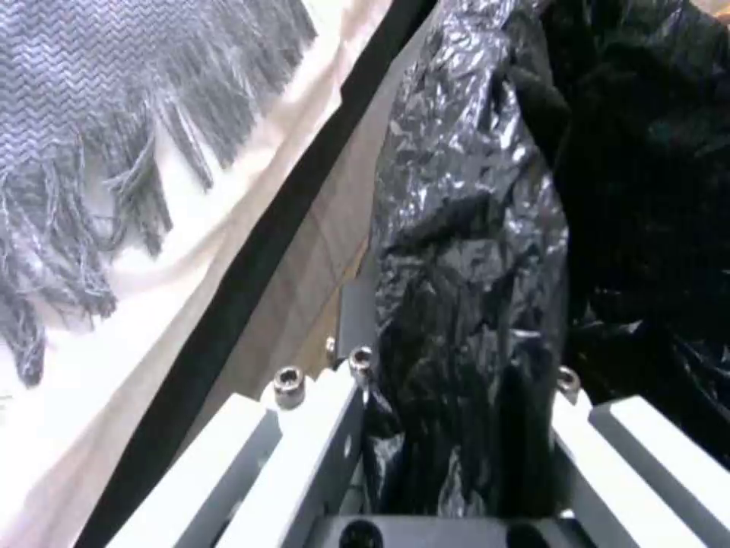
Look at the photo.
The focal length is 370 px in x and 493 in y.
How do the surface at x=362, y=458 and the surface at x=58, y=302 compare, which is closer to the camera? That would be the surface at x=362, y=458.
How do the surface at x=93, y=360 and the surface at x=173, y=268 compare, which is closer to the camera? That would be the surface at x=93, y=360.
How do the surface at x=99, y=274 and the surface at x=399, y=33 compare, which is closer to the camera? That would be the surface at x=99, y=274.
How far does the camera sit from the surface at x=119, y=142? I'd say 30.2 centimeters.
